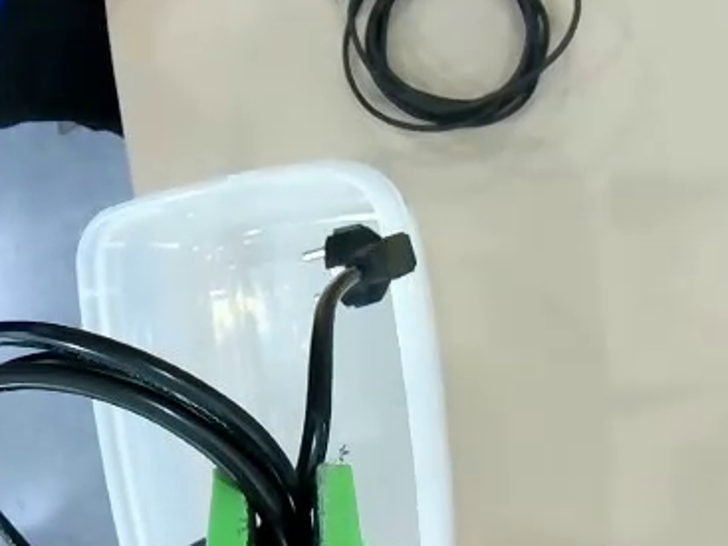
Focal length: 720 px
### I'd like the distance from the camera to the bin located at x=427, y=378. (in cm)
Approx. 36.5 cm

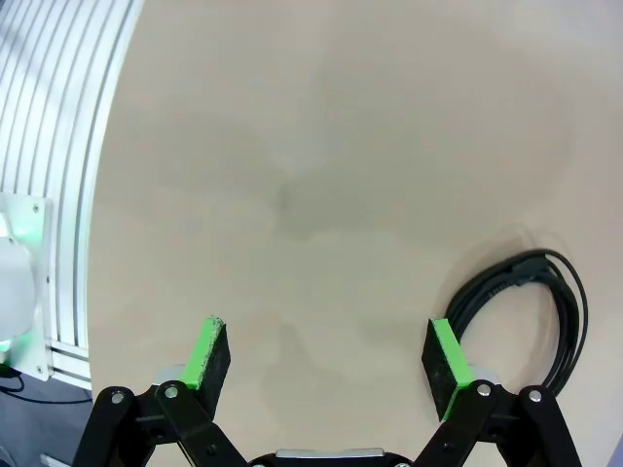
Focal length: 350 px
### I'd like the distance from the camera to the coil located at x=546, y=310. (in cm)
Approx. 23.8 cm

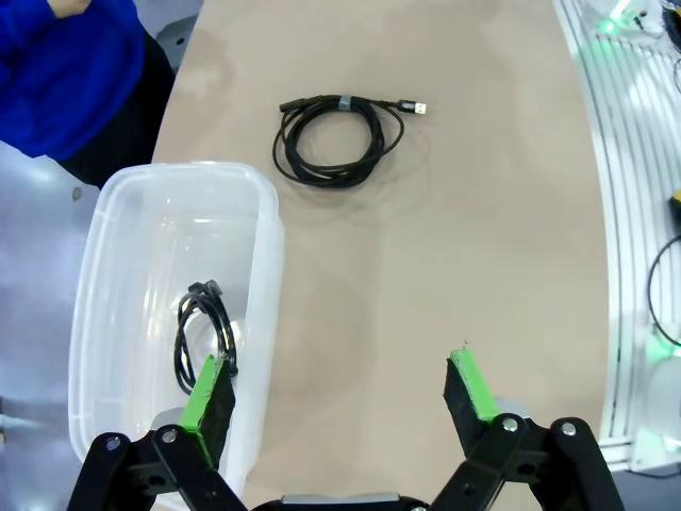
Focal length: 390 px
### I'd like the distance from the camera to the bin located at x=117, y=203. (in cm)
Approx. 37.9 cm

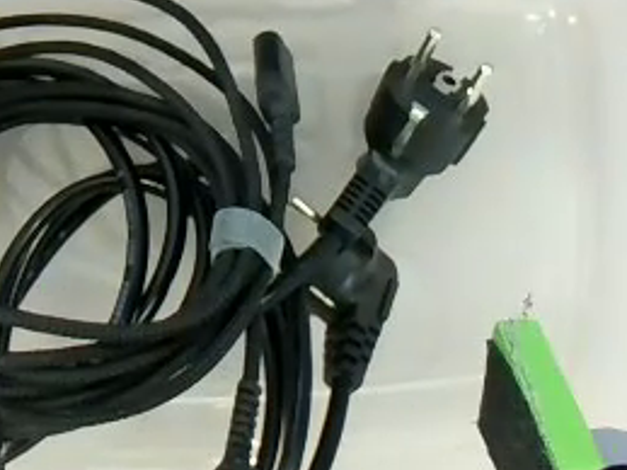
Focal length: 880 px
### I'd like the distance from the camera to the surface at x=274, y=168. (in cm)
Approx. 26.0 cm

